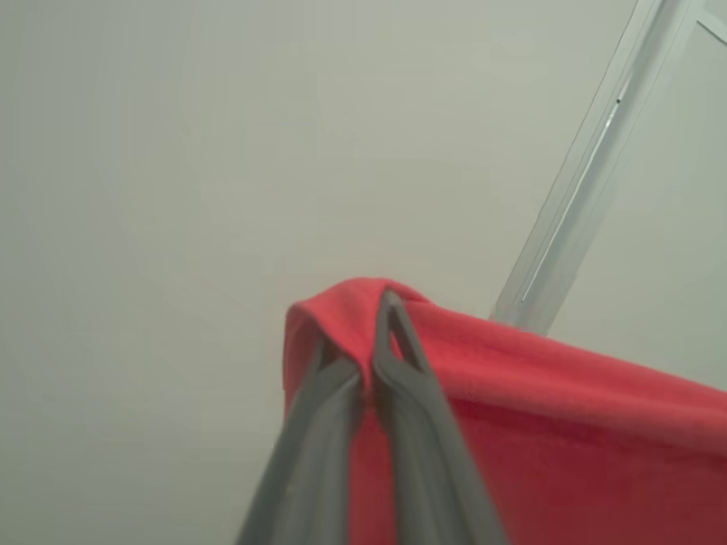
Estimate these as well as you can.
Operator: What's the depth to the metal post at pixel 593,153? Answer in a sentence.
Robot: It's 17.5 inches away.
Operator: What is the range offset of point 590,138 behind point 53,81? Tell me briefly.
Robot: By about 4.3 inches.
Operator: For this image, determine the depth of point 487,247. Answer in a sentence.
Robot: Its depth is about 16.8 inches.
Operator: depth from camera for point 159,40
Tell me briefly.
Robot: 13.4 inches.
